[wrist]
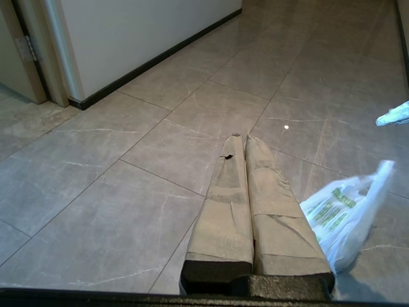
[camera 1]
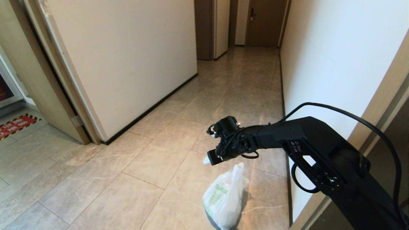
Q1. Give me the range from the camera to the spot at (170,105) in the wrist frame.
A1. 1.45 meters.

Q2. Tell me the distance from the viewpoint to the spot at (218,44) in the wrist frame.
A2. 2.10 meters.

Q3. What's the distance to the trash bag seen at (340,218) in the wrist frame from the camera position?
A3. 0.81 meters.

